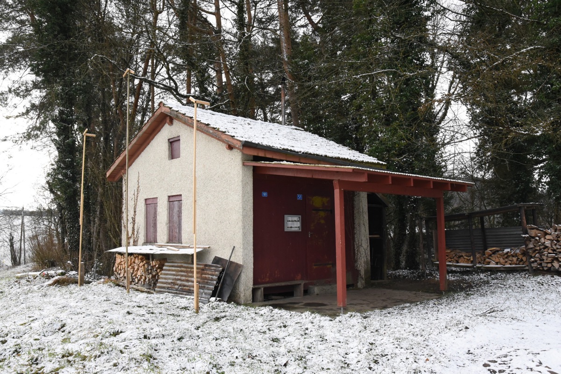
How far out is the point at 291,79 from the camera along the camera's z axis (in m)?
17.2

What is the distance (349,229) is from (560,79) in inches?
275

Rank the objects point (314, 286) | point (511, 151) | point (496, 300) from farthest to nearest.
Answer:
point (511, 151), point (314, 286), point (496, 300)

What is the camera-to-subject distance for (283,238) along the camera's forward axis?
384 inches

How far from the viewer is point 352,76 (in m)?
13.8

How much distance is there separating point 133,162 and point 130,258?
120 inches

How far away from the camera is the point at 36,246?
15688mm

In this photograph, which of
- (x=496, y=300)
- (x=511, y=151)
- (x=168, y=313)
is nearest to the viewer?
(x=168, y=313)

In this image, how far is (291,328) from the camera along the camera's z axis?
6.27 m

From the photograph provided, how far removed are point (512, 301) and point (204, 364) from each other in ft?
20.8

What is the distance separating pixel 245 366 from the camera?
4.72 metres

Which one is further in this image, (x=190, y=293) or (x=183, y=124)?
(x=183, y=124)

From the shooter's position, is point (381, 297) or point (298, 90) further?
point (298, 90)

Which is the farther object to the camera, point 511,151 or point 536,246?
point 511,151

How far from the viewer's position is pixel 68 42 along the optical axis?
16.3m

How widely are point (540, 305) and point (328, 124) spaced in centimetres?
997

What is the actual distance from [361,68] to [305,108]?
300 centimetres

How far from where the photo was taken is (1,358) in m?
5.06

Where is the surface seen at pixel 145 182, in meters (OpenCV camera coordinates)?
(-3.74, -0.14, 12.25)

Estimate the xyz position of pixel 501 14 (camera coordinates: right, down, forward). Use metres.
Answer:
(6.99, -5.45, 14.01)

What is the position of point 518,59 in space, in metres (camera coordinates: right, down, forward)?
(6.01, -3.23, 11.17)

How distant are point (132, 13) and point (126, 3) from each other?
0.56 metres

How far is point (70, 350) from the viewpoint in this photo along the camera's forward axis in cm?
506
